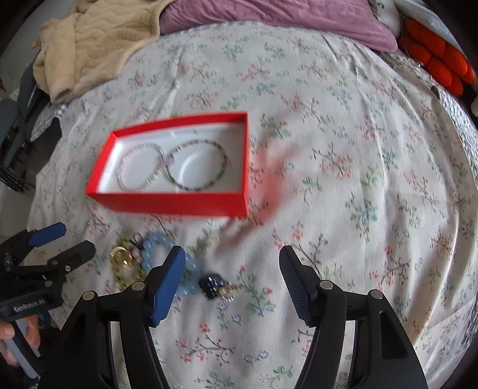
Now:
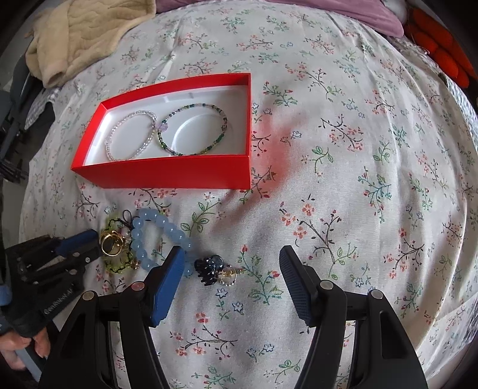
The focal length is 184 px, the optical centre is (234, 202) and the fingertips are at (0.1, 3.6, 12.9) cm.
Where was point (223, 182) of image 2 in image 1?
[223, 212]
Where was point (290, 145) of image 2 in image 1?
[283, 176]
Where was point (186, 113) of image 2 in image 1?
[191, 149]
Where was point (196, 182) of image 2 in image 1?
[200, 211]
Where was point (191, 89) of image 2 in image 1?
[195, 125]
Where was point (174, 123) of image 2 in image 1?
[180, 157]
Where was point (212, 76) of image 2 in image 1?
[213, 114]
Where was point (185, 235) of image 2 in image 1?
[190, 256]
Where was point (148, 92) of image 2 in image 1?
[156, 126]
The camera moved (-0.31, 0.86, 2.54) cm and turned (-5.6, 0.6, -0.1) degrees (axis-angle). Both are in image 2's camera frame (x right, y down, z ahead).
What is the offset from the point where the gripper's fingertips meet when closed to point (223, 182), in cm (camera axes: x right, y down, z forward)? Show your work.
Match in image 1: (223, 212)
Lens distortion: small
With the camera's turn undone = (223, 212) rotated by (5.6, -0.6, 0.1) degrees = (221, 194)
Disparity in y = 194 - 182 = 12 px
Pixels from centre = 194 - 202 = -8 px
Depth = (focal length × move down - pixels from centre × move ahead) / disparity = (184 × 0.86 - (-8) × 2.54) / 12 = (158.24 - (-20.32)) / 12 = 178.56 / 12 = 14.9 cm
Right of the camera = (x - centre x) × depth / focal length = (223 - 234) × 14.9 / 184 = -0.9 cm
Down from the camera = (y - centre y) × depth / focal length = (182 - 202) × 14.9 / 184 = -1.6 cm
Offset = (right, down, depth) - fingertips = (-0.9, -1.6, 14.9) - (0.1, 3.6, 12.9) = (-1.0, -5.2, 2.0) cm
Would closing now pinch that exact spot? no
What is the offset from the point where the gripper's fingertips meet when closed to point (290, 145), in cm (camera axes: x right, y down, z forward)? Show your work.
Match in image 1: (283, 176)
Lens distortion: too large to triangulate
Estimated depth ≈ 16.8 cm
Right of the camera ≈ 5.5 cm
Down from the camera ≈ -5.6 cm
Offset = (right, down, depth) - fingertips = (5.5, -5.6, 16.8) - (0.1, 3.6, 12.9) = (5.4, -9.2, 3.9) cm
Would closing now pinch that exact spot? no
